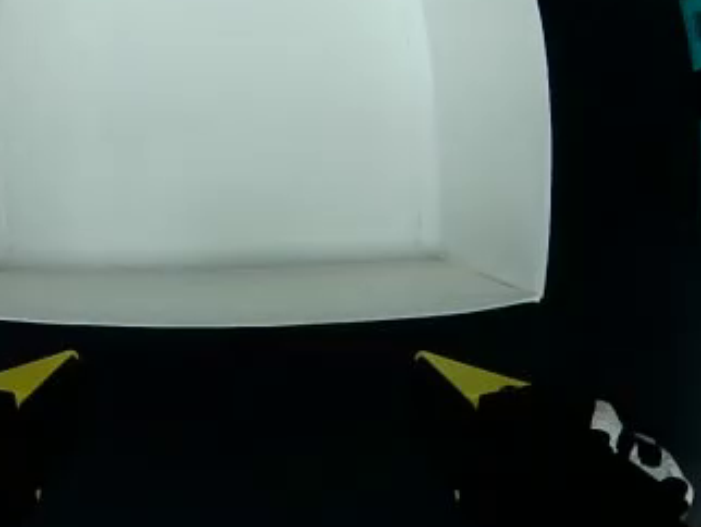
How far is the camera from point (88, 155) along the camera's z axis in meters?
0.302

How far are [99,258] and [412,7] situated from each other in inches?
12.88

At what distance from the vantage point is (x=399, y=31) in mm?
340

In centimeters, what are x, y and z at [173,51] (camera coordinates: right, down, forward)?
(-13.1, -16.1, 30.3)

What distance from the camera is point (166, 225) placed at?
325 mm

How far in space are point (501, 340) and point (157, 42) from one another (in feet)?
1.274

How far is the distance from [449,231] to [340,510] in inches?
10.88

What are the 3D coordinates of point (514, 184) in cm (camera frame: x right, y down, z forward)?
(10.0, -4.3, 26.2)

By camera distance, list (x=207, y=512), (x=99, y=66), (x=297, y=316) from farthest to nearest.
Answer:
(x=207, y=512) > (x=99, y=66) > (x=297, y=316)

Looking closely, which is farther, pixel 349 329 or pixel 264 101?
pixel 349 329

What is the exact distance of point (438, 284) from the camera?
28.8 cm

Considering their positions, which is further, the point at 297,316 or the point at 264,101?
the point at 264,101

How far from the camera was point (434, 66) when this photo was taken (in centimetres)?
34.6

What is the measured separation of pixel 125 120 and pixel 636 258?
20.32 inches

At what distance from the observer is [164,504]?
0.363 metres

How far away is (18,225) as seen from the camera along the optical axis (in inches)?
11.69

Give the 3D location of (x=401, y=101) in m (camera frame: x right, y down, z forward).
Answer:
(0.044, -0.126, 0.350)

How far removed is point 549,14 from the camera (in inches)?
14.69

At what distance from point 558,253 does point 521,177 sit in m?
0.187

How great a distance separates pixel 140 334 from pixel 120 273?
0.057m

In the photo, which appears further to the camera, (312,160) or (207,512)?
(207,512)

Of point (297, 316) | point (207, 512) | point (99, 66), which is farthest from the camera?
point (207, 512)

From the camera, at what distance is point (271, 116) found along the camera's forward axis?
0.329 m
